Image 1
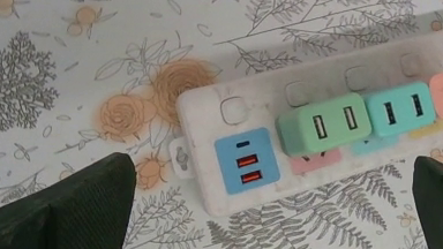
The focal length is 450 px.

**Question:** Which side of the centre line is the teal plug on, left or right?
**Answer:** right

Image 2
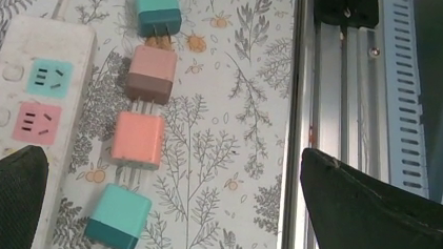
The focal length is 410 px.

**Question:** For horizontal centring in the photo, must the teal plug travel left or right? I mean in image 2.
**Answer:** right

